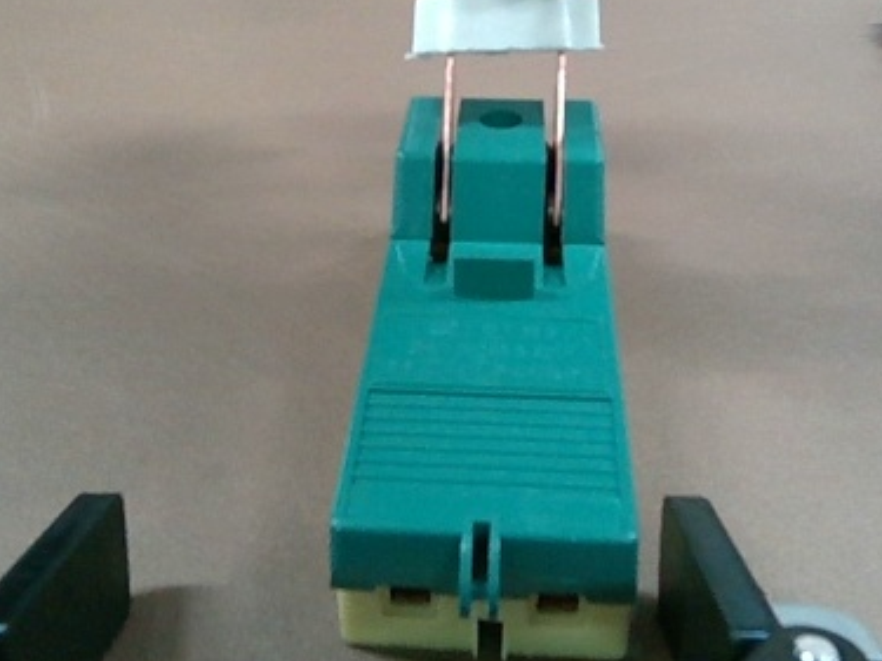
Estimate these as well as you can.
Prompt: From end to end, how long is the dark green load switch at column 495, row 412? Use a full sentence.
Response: The span of the dark green load switch at column 495, row 412 along its longest direction is 0.105 m.

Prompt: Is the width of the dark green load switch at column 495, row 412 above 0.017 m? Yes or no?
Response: yes

